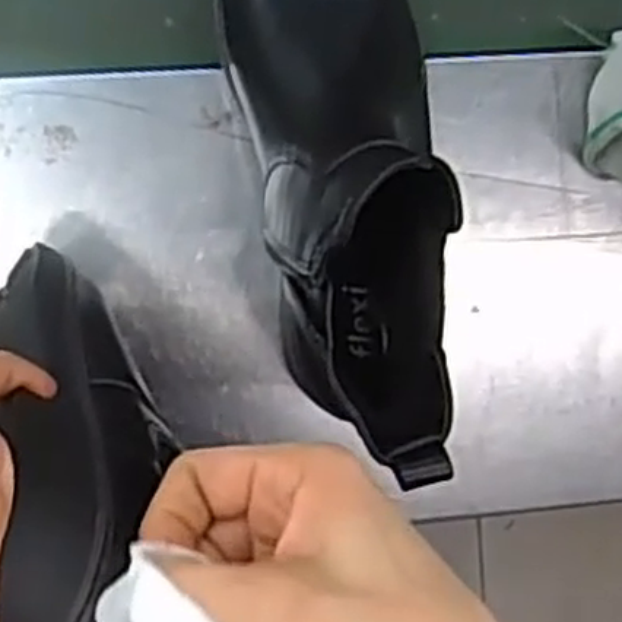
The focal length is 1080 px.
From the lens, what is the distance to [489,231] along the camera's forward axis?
1.750 ft

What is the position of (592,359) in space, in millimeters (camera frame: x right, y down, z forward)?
(143, 25, 548)

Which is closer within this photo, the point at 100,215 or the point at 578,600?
the point at 100,215

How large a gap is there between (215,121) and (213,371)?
0.396ft

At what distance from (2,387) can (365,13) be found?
0.250m

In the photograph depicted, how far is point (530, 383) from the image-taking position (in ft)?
1.789

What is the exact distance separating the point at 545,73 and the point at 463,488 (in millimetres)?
212

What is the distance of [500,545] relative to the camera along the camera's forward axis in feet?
4.561

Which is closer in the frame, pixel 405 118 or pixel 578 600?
pixel 405 118

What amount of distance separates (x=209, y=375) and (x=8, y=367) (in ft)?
0.716

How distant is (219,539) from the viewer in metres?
0.310

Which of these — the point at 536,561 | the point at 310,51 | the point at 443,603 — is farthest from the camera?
the point at 536,561

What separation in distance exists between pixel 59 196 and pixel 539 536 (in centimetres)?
102.8

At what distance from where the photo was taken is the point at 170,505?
0.984 ft

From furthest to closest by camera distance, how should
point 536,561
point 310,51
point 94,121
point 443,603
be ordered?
point 536,561
point 94,121
point 310,51
point 443,603

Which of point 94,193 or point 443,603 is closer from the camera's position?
point 443,603

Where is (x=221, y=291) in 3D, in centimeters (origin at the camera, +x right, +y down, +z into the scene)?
(-4.4, -1.0, 52.3)

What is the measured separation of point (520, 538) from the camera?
1.386 metres

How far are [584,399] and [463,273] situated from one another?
0.092 meters

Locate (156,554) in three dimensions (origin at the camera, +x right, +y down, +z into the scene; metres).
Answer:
(-0.039, 0.062, 0.275)

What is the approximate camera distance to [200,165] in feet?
1.684

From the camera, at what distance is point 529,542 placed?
4.546 ft

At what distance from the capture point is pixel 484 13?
0.555m
